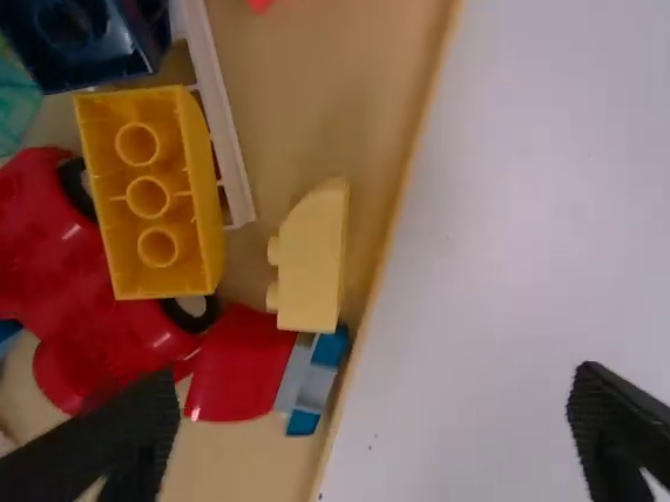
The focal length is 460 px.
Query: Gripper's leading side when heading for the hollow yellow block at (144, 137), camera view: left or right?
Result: left
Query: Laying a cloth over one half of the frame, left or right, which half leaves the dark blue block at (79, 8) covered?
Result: left
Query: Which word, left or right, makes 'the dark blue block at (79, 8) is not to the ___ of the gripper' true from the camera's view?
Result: right
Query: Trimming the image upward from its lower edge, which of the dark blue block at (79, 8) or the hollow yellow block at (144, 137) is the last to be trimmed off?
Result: the dark blue block
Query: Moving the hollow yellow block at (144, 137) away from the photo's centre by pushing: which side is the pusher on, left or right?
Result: right
